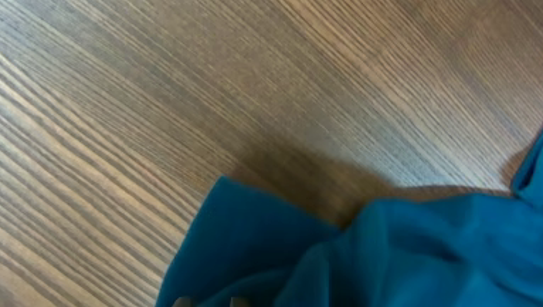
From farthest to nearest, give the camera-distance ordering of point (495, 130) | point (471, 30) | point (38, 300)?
point (495, 130), point (471, 30), point (38, 300)

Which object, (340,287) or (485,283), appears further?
(485,283)

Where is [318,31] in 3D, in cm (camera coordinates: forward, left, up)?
(27.7, -2.7, 7.2)

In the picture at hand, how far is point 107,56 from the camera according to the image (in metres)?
0.246

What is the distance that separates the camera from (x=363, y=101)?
0.979 ft

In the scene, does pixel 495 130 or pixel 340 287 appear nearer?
pixel 340 287

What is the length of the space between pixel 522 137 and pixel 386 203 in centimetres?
10.8

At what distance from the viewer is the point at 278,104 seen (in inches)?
11.13

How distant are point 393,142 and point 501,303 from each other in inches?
5.90

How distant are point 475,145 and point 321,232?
0.405ft

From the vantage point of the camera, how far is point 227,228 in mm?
281

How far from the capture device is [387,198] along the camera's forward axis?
1.062 feet

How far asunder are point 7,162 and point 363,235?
0.223 metres

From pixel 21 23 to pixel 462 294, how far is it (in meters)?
0.333

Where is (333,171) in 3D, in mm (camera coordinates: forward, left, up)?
(306, -39, -12)

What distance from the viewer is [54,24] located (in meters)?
0.234

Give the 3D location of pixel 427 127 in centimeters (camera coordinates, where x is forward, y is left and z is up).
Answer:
(31.7, -10.1, 1.7)

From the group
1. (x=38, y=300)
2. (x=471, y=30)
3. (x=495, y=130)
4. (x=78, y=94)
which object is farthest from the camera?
(x=495, y=130)

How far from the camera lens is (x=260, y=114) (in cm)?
28.1

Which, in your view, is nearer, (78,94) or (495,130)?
(78,94)

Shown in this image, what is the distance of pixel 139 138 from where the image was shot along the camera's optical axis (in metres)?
0.264

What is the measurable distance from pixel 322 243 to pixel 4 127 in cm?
20.4

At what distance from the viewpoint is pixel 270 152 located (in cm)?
29.0
